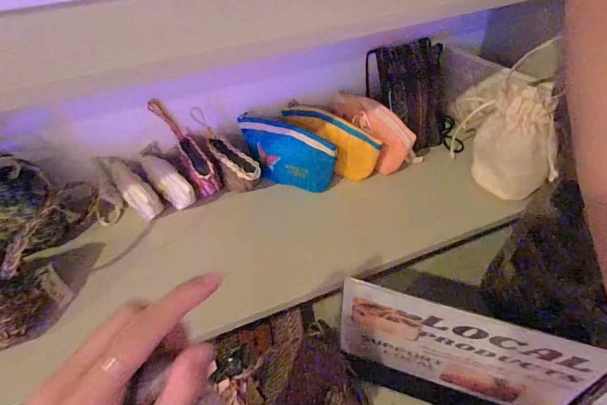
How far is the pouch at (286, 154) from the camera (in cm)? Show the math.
Edges: (238, 126), (335, 169)
Actual size ~ 16.5 cm
Size in the image = sqrt((335 - 238)**2 + (169 - 126)**2) = 106 px
Focal length ~ 370 px
Distance from the camera = focal length * actual size / size in the image = 370 * 16.5 / 106 = 57.6 cm
